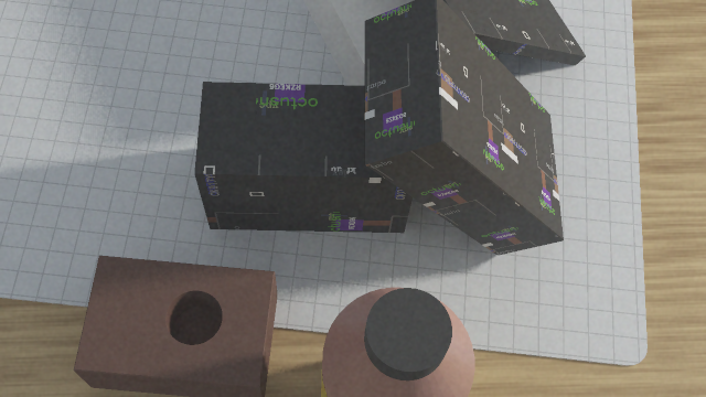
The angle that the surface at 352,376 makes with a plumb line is 32°.
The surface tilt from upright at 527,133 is 37°.
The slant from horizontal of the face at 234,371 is 0°.
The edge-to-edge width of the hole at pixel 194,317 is 2.6cm.
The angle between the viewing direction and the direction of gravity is 25°.
